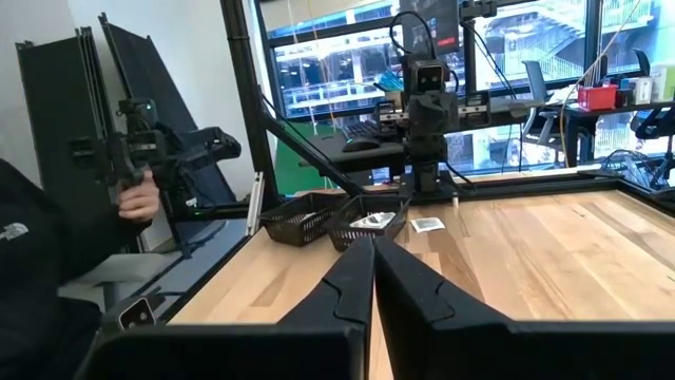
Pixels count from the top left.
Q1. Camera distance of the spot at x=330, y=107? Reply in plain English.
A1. The spot at x=330, y=107 sits 136.3 in from the camera.

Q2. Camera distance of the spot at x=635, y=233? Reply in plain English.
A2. The spot at x=635, y=233 sits 19.6 in from the camera.

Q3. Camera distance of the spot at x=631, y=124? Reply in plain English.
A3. The spot at x=631, y=124 sits 111.2 in from the camera.

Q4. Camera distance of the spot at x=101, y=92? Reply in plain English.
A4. The spot at x=101, y=92 sits 84.0 in from the camera.

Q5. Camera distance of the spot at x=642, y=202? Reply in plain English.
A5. The spot at x=642, y=202 sits 23.3 in from the camera.

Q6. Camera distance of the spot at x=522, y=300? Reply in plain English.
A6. The spot at x=522, y=300 sits 15.5 in from the camera.

